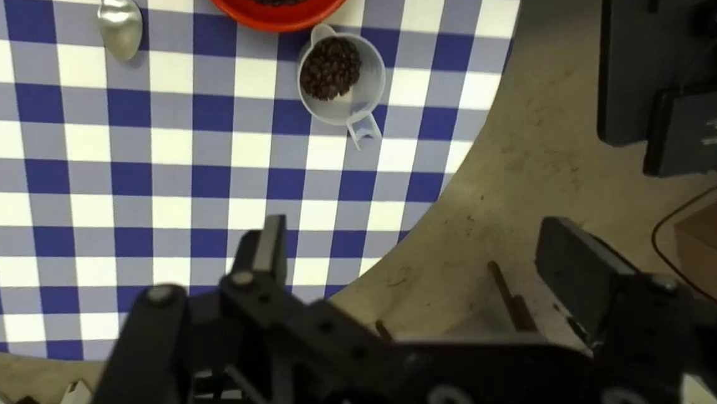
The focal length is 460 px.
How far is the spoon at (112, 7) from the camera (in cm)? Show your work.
Real size ≈ 3.8 cm
Endpoints: (98, 7), (138, 7)
Size in the image = 138 − 98 = 40 px
Depth = focal length × real size ÷ size in the image = 460 × 3.8 ÷ 40 = 43.7 cm
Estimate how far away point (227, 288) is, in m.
0.113
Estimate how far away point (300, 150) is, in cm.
53.4
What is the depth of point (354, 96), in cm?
51.2
